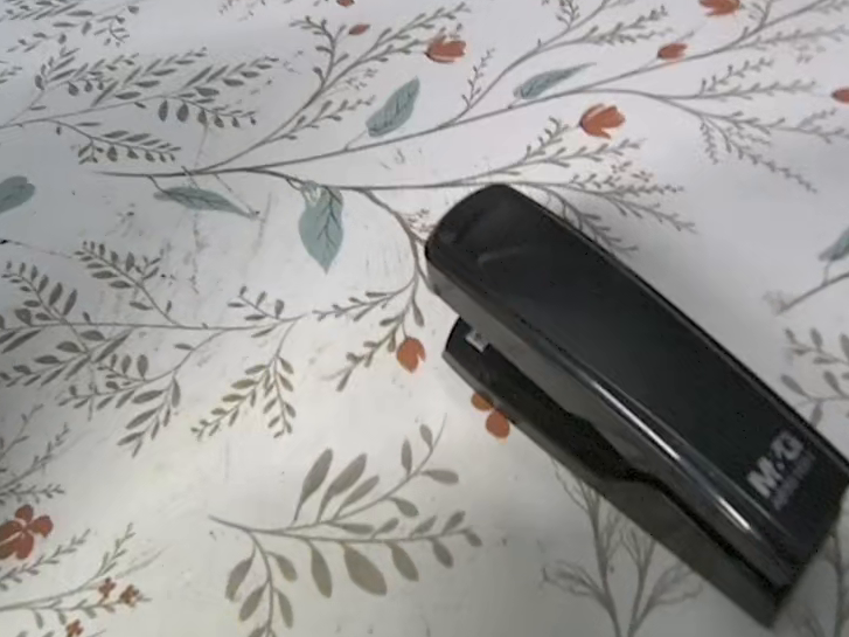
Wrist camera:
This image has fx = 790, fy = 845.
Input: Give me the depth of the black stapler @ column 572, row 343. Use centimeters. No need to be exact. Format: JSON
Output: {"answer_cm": 16}
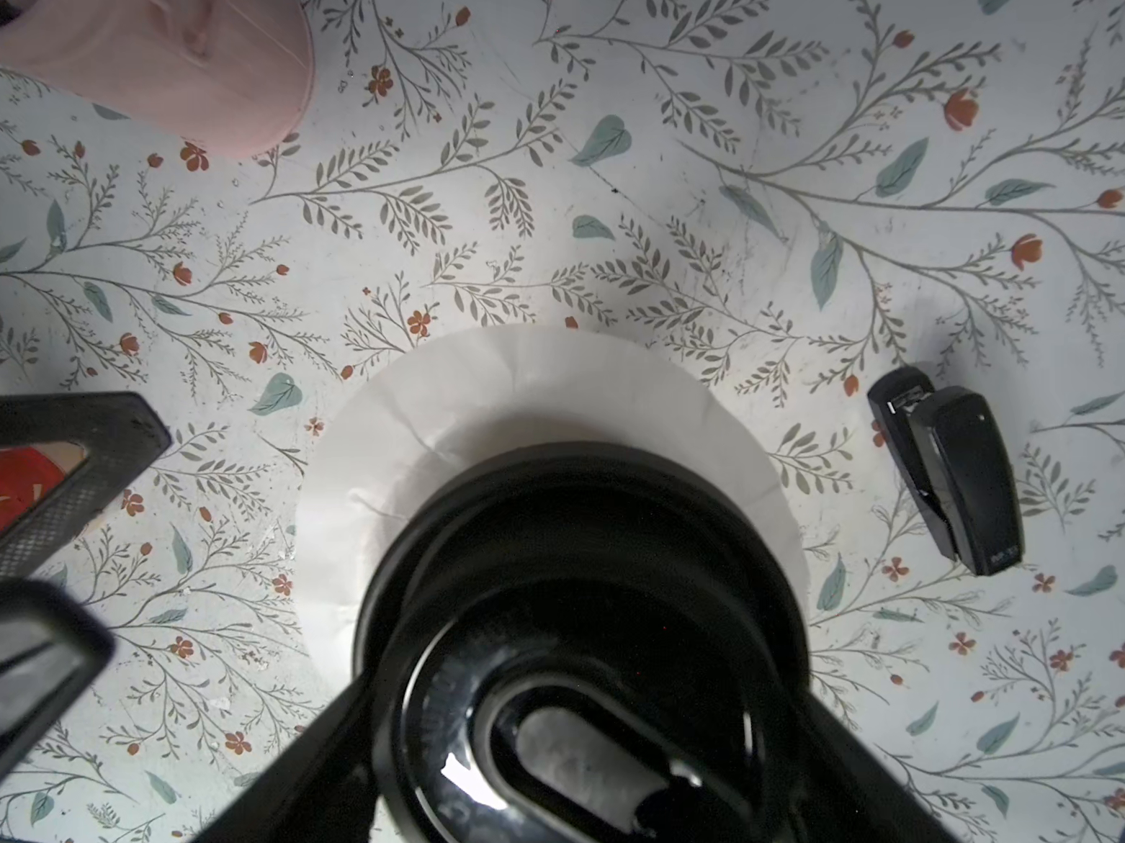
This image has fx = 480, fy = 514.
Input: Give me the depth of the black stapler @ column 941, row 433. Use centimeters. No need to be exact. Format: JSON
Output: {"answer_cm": 22}
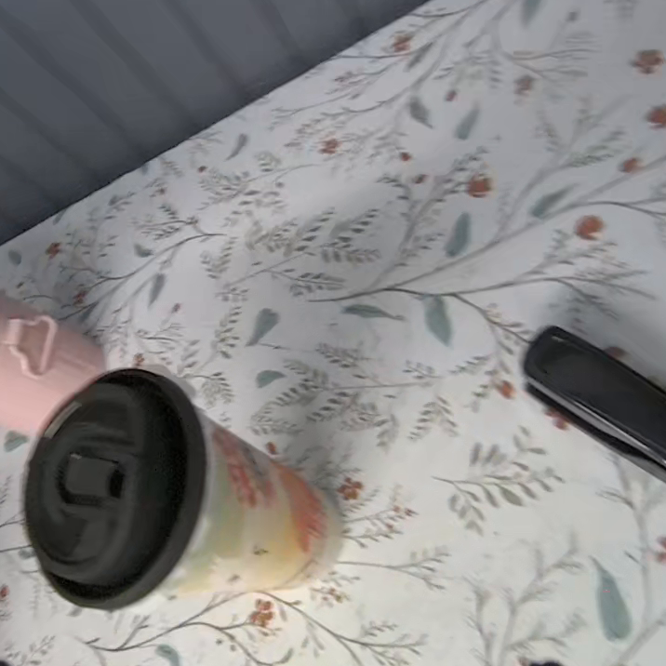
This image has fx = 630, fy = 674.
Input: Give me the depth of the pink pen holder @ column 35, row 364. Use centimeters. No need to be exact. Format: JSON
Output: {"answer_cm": 47}
